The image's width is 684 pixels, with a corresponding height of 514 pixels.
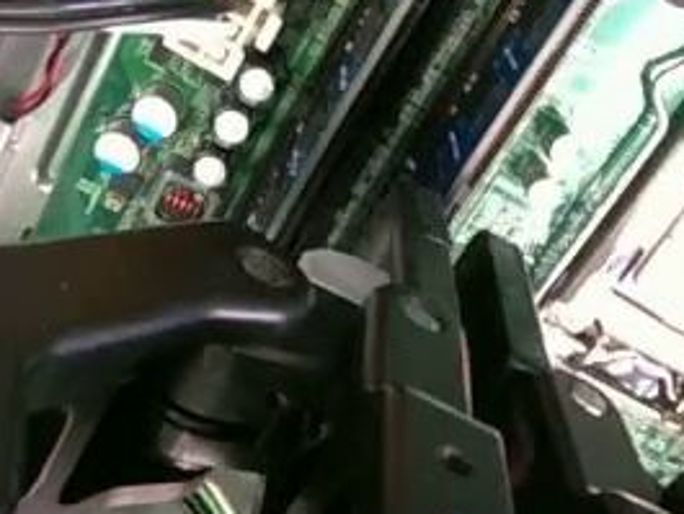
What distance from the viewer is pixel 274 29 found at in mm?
160

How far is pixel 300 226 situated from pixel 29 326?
0.326ft

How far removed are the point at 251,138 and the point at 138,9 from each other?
4.4cm

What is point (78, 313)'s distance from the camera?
94 mm

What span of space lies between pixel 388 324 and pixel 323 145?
0.199 feet

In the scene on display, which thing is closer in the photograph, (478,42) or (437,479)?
(437,479)

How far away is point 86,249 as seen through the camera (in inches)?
4.10

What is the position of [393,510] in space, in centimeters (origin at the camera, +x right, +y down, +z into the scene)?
(0.4, 2.1, 8.4)

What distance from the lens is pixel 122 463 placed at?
107 mm

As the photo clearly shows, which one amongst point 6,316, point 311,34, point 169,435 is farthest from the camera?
point 311,34

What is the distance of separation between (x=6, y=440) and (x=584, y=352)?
148mm

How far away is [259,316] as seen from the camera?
0.356 ft

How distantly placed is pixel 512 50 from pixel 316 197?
0.042 meters

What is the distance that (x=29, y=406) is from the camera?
8.6 cm

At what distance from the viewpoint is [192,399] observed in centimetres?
11.0

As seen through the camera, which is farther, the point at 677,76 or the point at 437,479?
the point at 677,76

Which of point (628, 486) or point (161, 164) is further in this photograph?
point (161, 164)

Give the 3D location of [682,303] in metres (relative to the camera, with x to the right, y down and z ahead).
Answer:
(0.066, 0.009, 0.198)

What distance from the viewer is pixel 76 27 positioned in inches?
5.36

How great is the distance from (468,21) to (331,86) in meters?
0.026

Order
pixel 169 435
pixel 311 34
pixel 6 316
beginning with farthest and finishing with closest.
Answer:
pixel 311 34
pixel 169 435
pixel 6 316

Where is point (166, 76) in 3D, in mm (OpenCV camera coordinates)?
(-30, -31, 179)

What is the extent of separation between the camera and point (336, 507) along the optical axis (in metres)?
0.093
